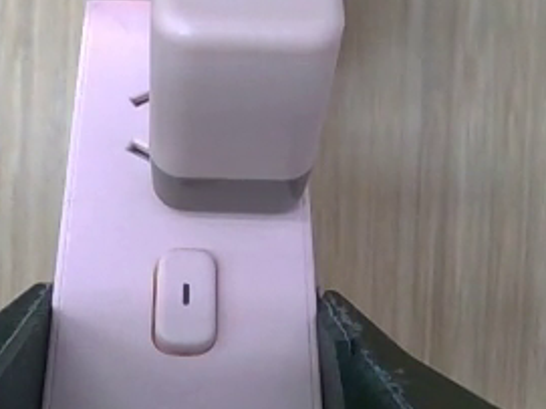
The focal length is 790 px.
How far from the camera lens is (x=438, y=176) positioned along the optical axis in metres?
0.236

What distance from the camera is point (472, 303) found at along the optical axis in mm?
237

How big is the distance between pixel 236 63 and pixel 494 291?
0.156 m

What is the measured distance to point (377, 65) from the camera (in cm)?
23.6

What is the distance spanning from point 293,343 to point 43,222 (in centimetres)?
14.0

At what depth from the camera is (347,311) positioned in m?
0.132

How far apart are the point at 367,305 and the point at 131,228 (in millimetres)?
120

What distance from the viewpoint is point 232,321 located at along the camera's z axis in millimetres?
127

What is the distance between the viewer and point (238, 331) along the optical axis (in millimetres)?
126

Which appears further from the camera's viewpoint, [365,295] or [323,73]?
[365,295]

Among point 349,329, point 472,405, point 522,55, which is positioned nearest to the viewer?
point 472,405

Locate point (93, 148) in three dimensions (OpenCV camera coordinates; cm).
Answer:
(-3.2, -1.0, 14.1)

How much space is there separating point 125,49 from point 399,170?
0.356 feet

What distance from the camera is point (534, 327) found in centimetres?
23.6

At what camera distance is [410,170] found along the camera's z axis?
0.775ft

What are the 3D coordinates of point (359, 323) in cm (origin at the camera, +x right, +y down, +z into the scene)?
(1.4, 1.9, 12.7)

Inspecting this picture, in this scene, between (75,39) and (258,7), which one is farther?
(75,39)

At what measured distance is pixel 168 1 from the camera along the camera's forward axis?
0.102m

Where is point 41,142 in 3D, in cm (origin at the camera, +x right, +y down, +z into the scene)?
(-7.3, -2.0, 24.3)

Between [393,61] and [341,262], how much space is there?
0.061 meters

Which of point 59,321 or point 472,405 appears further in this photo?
point 59,321

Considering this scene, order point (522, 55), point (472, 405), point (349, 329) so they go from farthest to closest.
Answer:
point (522, 55)
point (349, 329)
point (472, 405)
